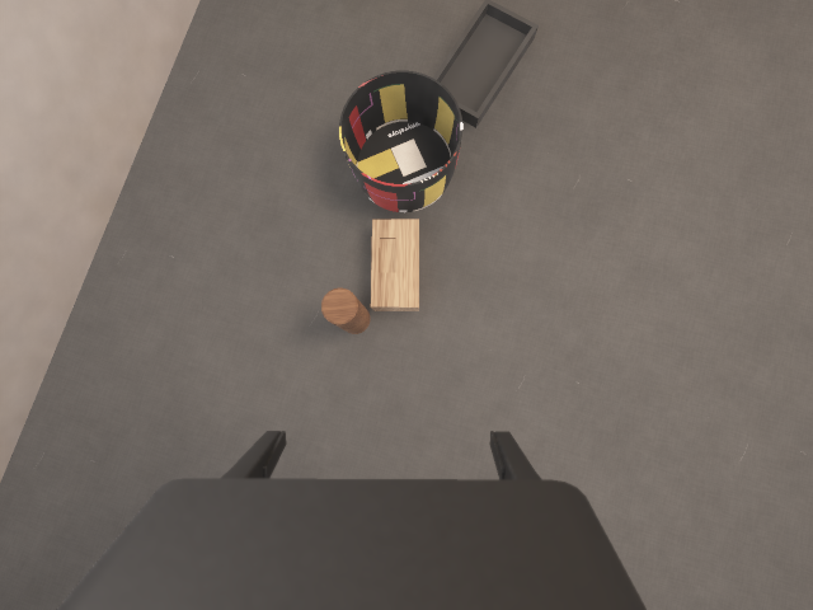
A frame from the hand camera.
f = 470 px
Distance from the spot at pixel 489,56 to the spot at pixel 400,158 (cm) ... 13.6 centimeters
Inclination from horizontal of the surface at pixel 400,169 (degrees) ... 0°
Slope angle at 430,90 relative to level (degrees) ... 89°
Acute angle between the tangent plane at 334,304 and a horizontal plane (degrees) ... 0°
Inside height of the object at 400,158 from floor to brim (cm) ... 7.0 centimeters
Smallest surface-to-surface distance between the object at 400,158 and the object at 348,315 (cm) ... 9.1 centimeters
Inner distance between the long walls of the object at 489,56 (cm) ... 4.9 centimeters
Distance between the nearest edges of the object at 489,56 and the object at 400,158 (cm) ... 2.0 centimeters
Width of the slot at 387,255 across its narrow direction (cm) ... 1.5 centimeters
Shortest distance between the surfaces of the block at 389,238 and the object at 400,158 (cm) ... 1.2 centimeters
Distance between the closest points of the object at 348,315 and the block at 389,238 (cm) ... 0.4 centimeters
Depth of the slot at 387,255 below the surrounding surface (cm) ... 0.4 centimeters
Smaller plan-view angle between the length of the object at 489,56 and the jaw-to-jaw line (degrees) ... 58°
